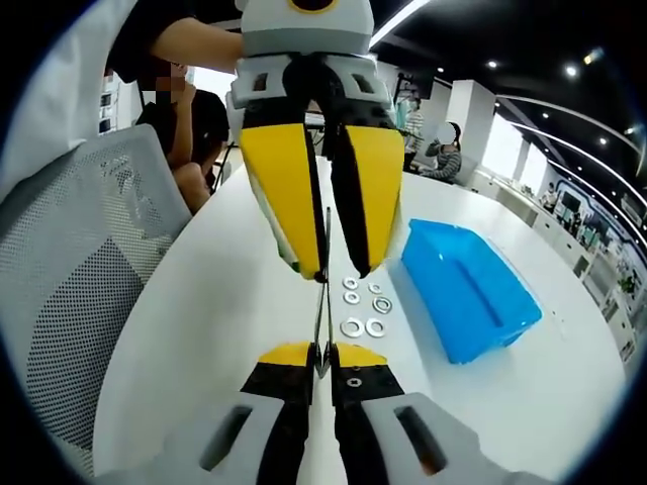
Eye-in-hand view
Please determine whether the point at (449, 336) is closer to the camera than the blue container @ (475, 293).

Yes

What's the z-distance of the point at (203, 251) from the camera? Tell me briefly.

Looks like 20.9 cm.

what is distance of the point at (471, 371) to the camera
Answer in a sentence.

That's 13.2 cm.

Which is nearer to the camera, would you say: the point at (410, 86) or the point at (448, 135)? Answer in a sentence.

It's the point at (410, 86).

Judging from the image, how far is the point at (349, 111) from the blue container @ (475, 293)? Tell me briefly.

About 26.0 cm, straight-line.

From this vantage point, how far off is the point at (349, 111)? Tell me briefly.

About 7.0 cm from the camera.

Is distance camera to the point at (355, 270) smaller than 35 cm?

Yes

